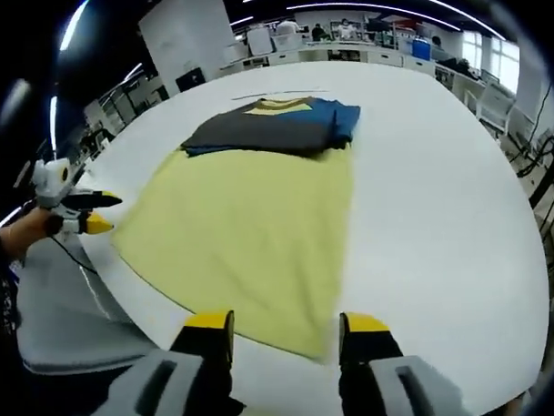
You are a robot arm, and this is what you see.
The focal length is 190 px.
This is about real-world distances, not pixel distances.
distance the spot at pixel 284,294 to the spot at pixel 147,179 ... 35.8 cm
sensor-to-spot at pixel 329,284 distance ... 13.6 cm
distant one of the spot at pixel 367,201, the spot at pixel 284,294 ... the spot at pixel 367,201
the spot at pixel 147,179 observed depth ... 33.0 cm
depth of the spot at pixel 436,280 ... 11.1 cm
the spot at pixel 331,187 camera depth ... 19.6 cm
